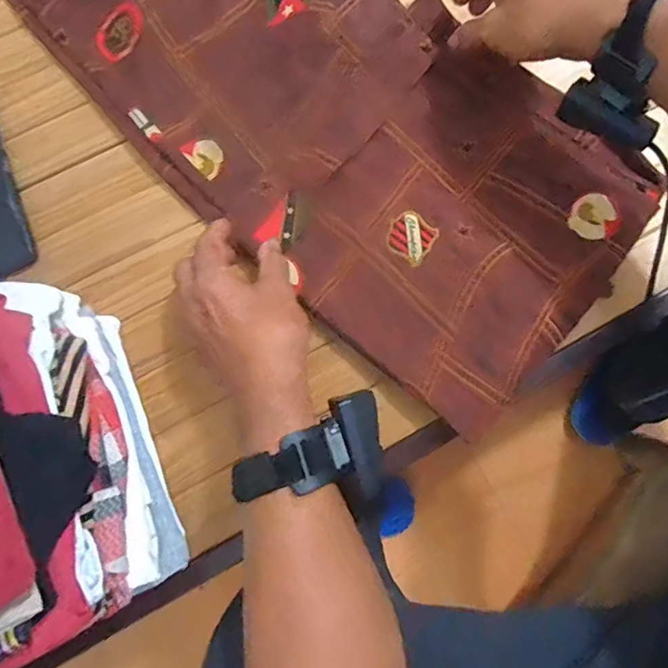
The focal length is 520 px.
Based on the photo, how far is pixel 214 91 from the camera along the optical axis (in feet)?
1.514

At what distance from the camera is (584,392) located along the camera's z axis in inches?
28.31

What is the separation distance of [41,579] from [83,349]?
0.479 feet

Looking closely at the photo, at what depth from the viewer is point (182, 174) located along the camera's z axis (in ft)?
1.512

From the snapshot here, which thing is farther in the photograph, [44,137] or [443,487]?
[443,487]

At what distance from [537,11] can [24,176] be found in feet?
1.460

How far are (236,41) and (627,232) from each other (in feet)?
1.266

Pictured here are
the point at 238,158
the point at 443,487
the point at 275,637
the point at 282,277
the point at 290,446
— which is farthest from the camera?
the point at 443,487

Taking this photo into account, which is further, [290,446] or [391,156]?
[391,156]

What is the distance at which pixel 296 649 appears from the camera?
286 mm

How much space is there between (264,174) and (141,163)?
0.114m

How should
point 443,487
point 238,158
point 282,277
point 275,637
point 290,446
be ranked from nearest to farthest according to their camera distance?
point 275,637, point 290,446, point 282,277, point 238,158, point 443,487

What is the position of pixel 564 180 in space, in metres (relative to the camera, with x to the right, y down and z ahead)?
(0.199, -0.132, 0.410)

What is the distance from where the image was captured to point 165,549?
1.391 ft

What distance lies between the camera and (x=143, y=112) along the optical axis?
1.521 feet

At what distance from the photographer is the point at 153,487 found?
1.425 feet

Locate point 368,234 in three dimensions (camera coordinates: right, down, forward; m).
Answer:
(0.031, -0.084, 0.423)

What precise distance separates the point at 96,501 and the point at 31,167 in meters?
0.298

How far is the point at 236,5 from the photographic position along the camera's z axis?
0.457 meters

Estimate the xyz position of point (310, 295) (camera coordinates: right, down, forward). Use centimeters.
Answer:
(-1.6, -3.4, 43.0)

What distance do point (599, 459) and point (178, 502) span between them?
0.600 meters

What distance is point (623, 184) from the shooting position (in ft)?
1.317

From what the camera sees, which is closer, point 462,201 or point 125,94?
point 462,201
